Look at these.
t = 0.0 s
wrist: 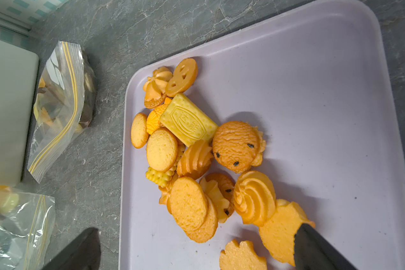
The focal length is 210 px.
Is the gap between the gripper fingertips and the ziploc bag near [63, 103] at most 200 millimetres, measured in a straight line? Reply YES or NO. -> NO
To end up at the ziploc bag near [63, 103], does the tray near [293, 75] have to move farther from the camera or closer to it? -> farther
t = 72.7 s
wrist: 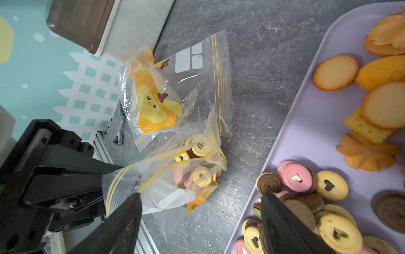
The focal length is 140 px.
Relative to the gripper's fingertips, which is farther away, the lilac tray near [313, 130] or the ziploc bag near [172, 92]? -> the ziploc bag
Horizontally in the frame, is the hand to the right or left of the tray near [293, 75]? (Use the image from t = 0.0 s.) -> left
